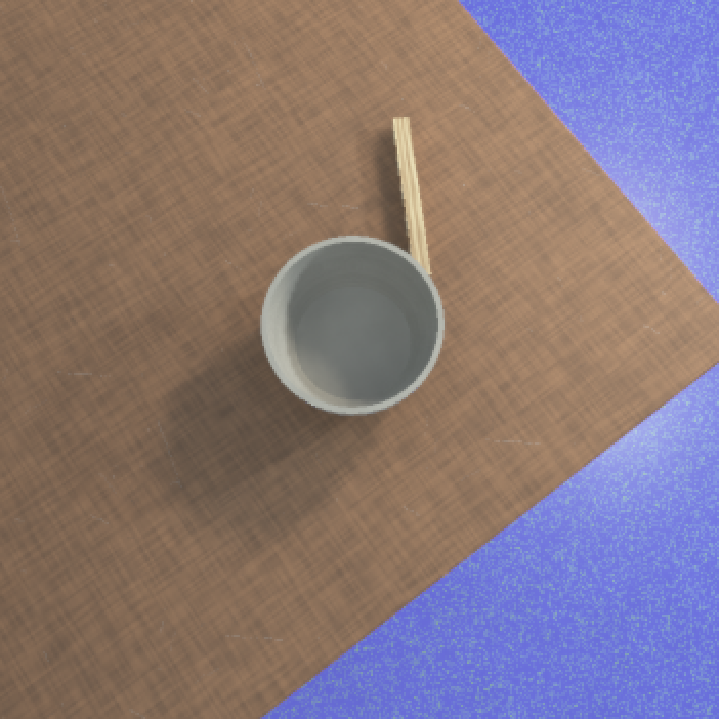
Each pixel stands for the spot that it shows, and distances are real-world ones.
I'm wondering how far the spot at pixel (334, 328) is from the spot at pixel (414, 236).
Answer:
About 0.09 m.
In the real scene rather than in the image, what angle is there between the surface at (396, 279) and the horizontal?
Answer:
About 74°.
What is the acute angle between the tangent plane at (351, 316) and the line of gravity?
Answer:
About 90°.
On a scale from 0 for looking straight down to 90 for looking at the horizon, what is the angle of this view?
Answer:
About 12°.
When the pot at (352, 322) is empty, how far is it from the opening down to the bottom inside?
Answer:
About 0.06 m.
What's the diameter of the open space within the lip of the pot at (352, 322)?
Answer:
About 0.12 m.
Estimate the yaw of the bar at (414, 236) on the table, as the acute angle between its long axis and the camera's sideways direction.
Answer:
About 83°.
